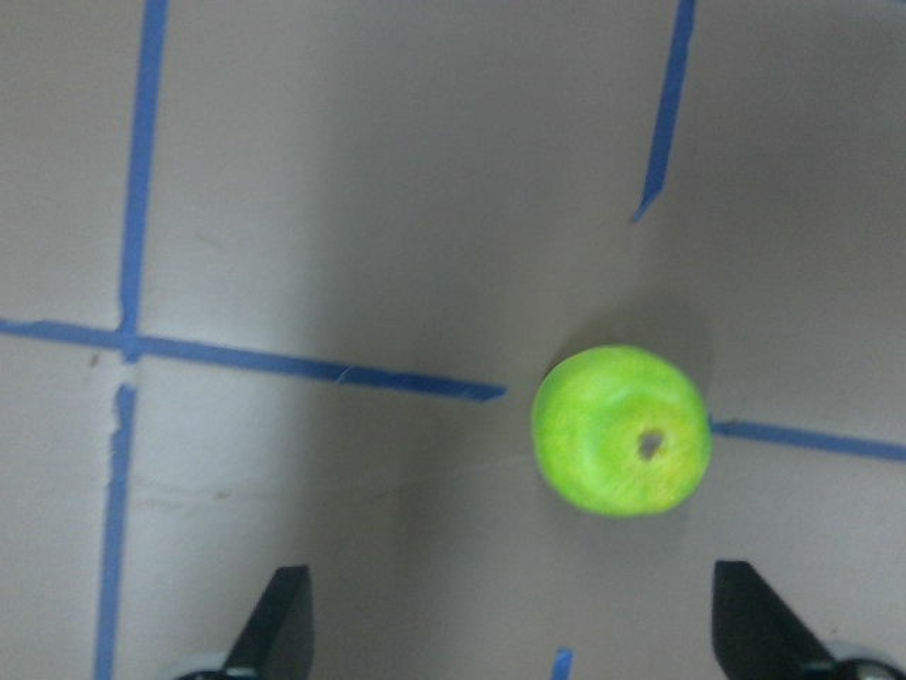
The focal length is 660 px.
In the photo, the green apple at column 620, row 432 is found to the right of the gripper.
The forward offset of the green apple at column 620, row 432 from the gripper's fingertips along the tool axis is 0.116 m.
